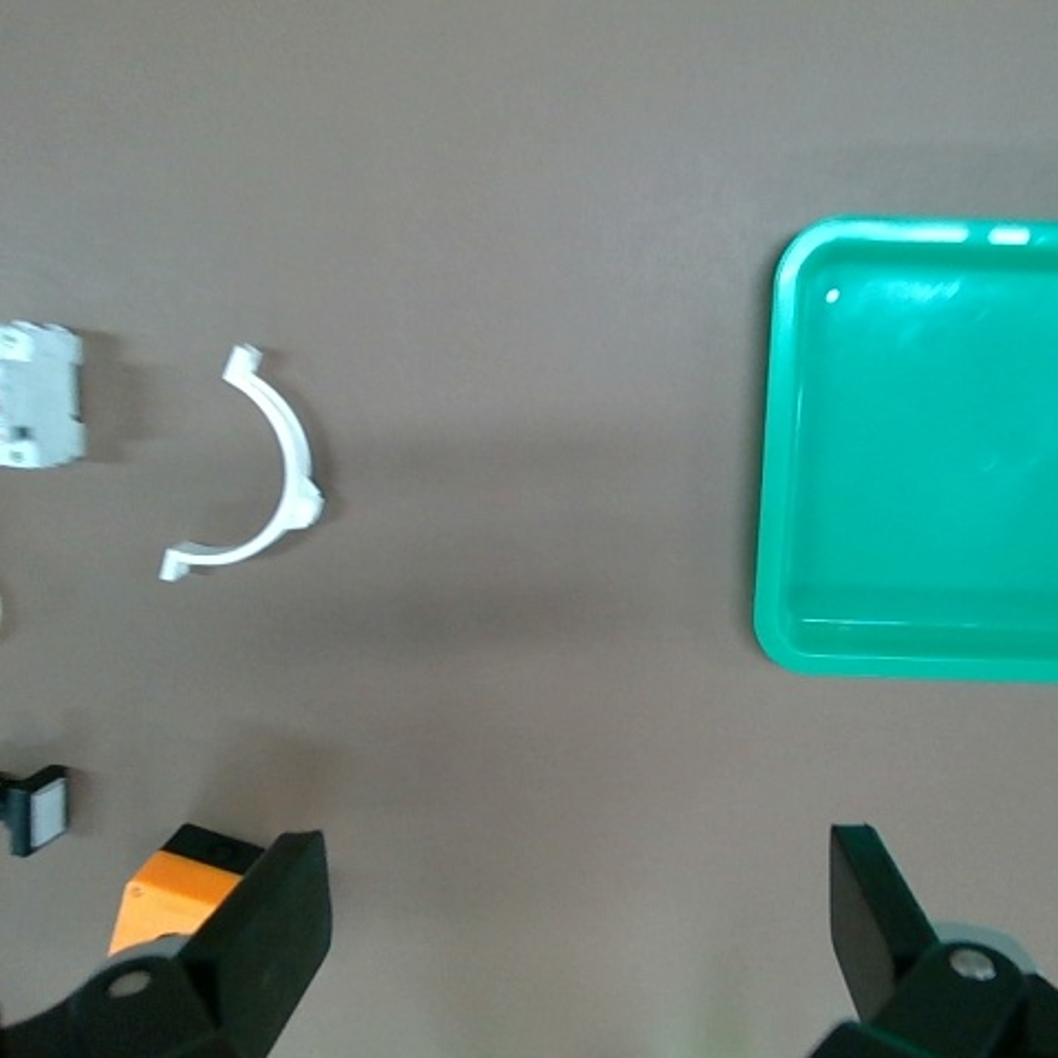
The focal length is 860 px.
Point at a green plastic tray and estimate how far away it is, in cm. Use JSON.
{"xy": [1050, 452], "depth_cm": 50.8}
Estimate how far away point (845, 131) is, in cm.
47.0
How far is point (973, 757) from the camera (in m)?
0.555
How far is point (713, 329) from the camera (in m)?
0.496
